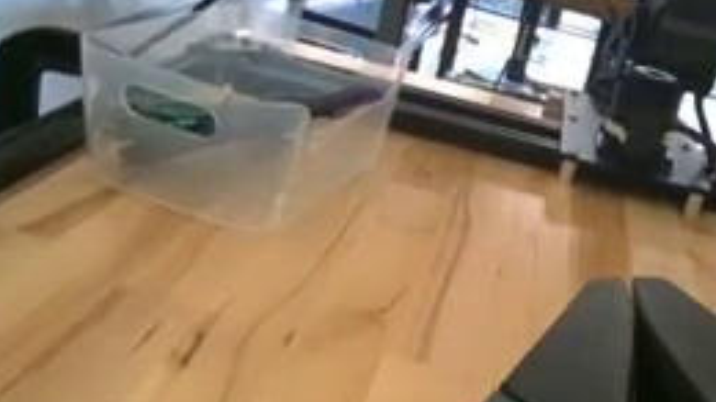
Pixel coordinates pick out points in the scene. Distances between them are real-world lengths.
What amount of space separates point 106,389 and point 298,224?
18.9 centimetres

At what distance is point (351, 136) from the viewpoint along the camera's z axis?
0.595 m

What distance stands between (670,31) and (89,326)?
45.0 centimetres

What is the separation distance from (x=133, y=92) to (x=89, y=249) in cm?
9.4

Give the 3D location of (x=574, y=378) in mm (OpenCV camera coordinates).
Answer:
(19, 15, 75)

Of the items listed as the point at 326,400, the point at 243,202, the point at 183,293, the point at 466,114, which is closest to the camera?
the point at 326,400

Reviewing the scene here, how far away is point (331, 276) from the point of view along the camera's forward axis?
506 mm

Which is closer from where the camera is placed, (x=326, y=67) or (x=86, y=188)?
(x=86, y=188)

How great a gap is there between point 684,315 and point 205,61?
23.12 inches

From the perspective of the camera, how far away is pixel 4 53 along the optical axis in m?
0.664

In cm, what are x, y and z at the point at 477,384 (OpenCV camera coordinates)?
(5.8, 8.8, 42.9)

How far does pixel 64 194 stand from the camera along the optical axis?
54.3cm

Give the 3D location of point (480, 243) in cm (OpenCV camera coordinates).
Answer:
(8.0, 2.8, 57.4)

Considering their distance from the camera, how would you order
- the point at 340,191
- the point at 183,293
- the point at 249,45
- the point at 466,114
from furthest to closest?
the point at 466,114, the point at 249,45, the point at 340,191, the point at 183,293

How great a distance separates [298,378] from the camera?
416mm

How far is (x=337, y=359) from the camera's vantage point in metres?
0.433

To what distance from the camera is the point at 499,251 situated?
0.569m

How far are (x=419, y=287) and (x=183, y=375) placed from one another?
0.149m

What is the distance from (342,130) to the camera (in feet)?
1.916

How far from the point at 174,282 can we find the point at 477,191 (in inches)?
10.00

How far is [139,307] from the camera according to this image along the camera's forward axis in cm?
45.0

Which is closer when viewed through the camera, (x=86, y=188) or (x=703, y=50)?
(x=86, y=188)

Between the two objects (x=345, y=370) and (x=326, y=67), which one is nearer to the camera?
(x=345, y=370)
